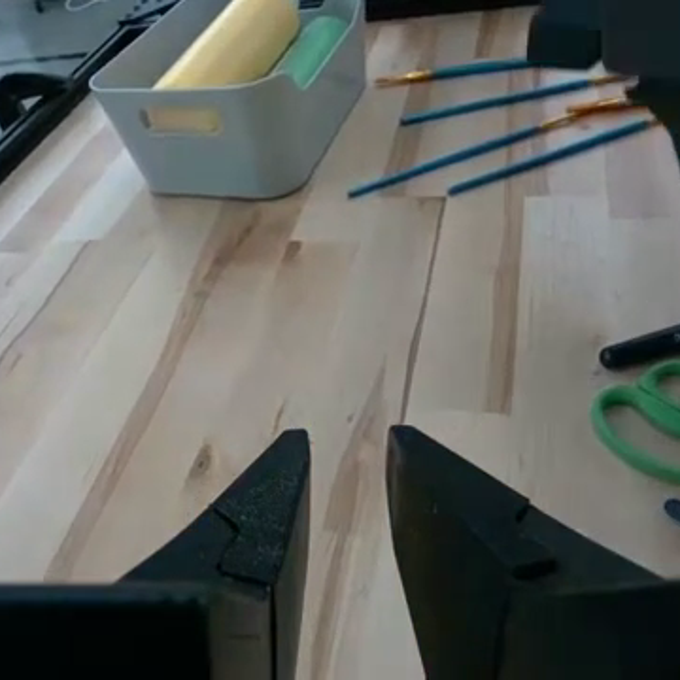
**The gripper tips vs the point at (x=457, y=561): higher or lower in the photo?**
higher

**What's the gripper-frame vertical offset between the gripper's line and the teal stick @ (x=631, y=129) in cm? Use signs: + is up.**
5.3

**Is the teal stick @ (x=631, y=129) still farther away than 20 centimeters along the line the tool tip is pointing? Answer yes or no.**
yes

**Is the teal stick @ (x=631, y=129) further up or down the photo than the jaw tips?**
up

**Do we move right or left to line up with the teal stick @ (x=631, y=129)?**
right

